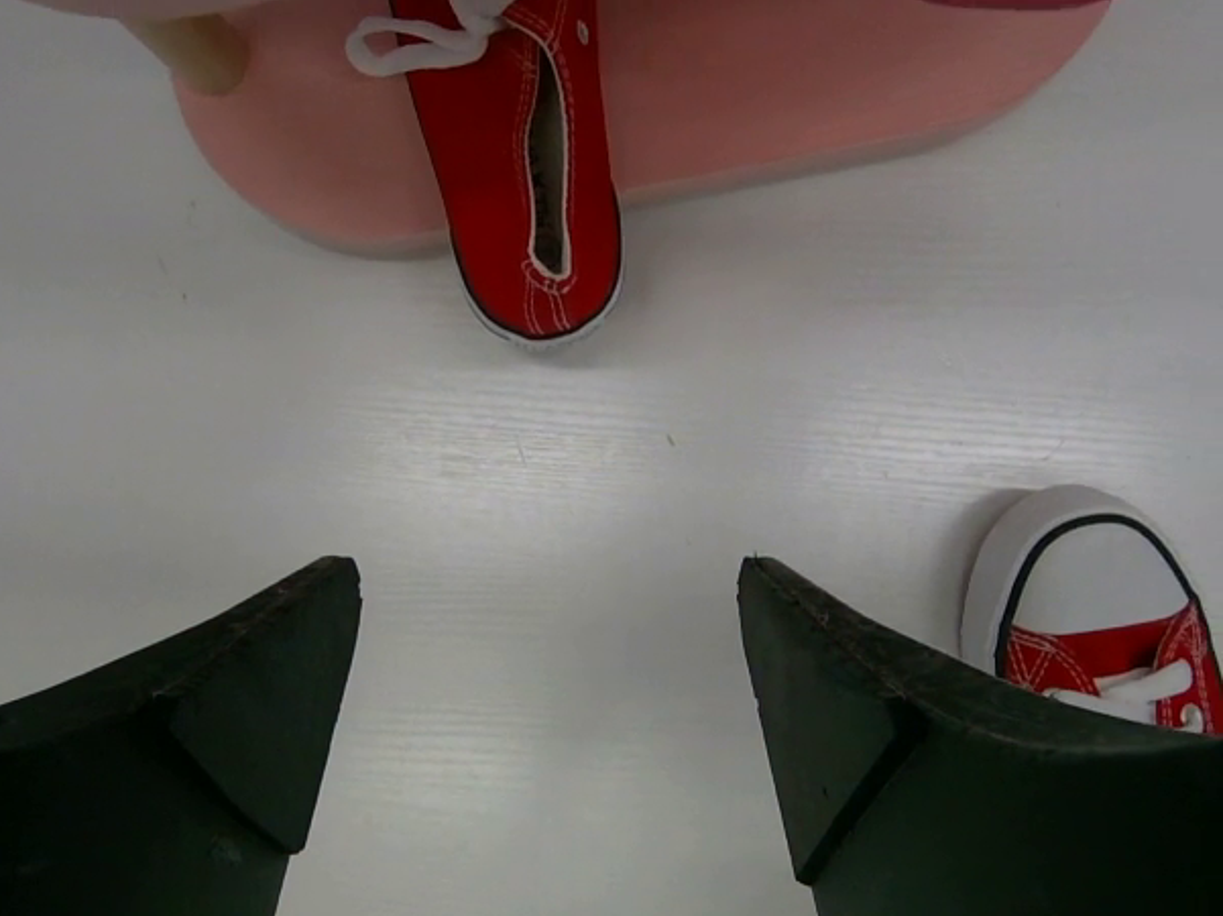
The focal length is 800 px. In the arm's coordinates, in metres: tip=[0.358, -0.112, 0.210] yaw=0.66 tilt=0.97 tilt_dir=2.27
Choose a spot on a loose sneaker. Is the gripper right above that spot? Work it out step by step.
Loose sneaker: at (1091, 605)
Where the gripper would land: (593, 557)
Gap right in the image ≈ 0.187 m
Gap up in the image ≈ -0.018 m
Image right, in the arm's axes = (cos(yaw), sin(yaw)) = (cos(0.66), sin(0.66)) = (0.790, 0.613)
Image up, in the arm's axes = (-sin(yaw), cos(yaw)) = (-0.613, 0.790)
Move = gap right × image right + gap up × image up = 0.187 × (0.790, 0.613) + (-0.018) × (-0.613, 0.790) = (0.159, 0.100) m
New position = tip + move = (0.358, -0.112) + (0.159, 0.100) = (0.517, -0.012) m
Length of the move = √(0.159² + 0.100²) = 0.188 m
Lined up (within 0.02 m)? 0.188 ≥ 0.02, so no
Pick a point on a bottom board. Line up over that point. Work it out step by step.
Bottom board: at (796, 86)
Where the gripper would land: (593, 557)
Gap right in the image ≈ 0.085 m
Gap up in the image ≈ 0.187 m
Image right, in the arm's axes = (cos(yaw), sin(yaw)) = (cos(0.66), sin(0.66)) = (0.790, 0.613)
Image up, in the arm's axes = (-sin(yaw), cos(yaw)) = (-0.613, 0.790)
Move = gap right × image right + gap up × image up = 0.085 × (0.790, 0.613) + 0.187 × (-0.613, 0.790) = (-0.047, 0.200) m
New position = tip + move = (0.358, -0.112) + (-0.047, 0.200) = (0.311, 0.088) m
Length of the move = √((-0.047)² + 0.200²) = 0.205 m
Lined up to begin with (within 0.02 m)? 0.205 ≥ 0.02, so no
